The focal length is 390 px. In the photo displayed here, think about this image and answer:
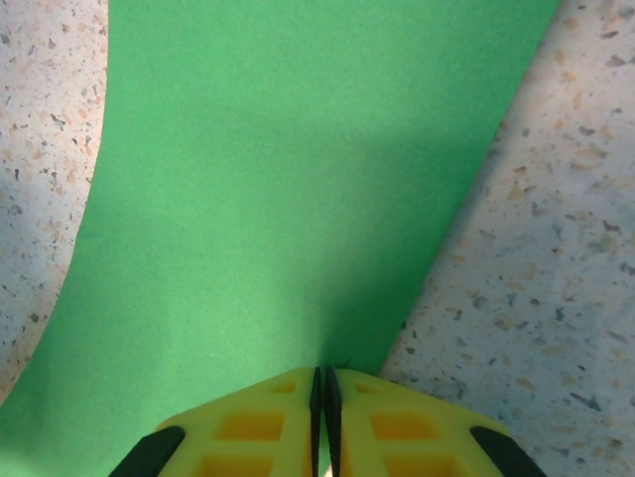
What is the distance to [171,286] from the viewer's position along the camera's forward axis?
0.352 ft

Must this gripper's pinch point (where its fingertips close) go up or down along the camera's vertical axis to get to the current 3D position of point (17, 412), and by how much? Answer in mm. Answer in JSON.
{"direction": "down", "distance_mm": 24}

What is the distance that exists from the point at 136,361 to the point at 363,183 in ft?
0.279

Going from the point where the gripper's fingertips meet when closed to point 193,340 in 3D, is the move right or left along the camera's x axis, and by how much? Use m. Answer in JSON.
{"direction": "left", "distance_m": 0.036}

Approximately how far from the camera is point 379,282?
8.6 centimetres

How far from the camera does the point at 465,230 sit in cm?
7.9

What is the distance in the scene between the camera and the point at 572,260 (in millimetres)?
73

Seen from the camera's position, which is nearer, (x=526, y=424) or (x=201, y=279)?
(x=526, y=424)

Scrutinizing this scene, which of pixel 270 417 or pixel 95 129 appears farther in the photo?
pixel 95 129

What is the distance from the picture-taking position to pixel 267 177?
93mm

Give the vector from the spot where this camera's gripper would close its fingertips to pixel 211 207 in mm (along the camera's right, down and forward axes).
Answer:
(-29, -44, 7)

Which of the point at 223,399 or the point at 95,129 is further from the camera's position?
the point at 95,129

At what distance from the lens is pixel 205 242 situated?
0.334 ft

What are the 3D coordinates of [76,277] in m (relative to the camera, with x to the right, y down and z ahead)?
(-0.076, 0.011, 0.120)

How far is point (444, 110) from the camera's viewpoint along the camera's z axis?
7.7 cm

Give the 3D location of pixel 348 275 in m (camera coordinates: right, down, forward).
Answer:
(0.007, 0.007, 0.088)

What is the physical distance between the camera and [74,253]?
0.120 metres

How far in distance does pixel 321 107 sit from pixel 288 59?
0.047ft

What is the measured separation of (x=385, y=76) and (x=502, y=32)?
0.023m

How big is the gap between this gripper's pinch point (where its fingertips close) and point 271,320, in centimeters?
2.1

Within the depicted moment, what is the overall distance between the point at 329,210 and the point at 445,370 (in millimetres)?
43

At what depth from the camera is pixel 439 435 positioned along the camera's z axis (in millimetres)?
61

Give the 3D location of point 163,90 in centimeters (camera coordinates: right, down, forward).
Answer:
(-4.1, -4.0, 10.2)

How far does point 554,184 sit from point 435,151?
0.023m

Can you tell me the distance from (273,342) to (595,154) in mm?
79
